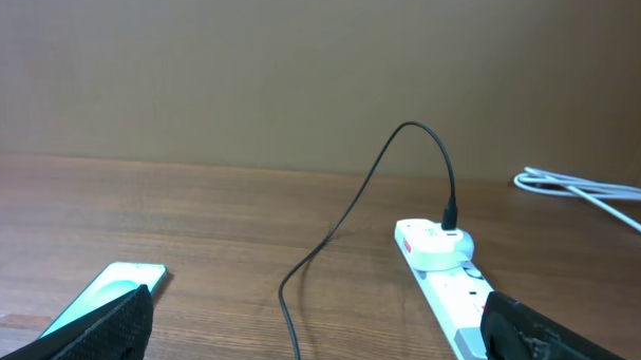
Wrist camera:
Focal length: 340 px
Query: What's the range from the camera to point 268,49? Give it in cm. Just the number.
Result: 56.7
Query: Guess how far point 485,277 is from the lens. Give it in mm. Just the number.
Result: 393
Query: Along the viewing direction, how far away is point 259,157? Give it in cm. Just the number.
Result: 65.3
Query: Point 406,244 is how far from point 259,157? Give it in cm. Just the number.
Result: 36.3
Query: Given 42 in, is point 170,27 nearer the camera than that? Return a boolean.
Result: true
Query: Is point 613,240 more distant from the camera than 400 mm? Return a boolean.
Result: true
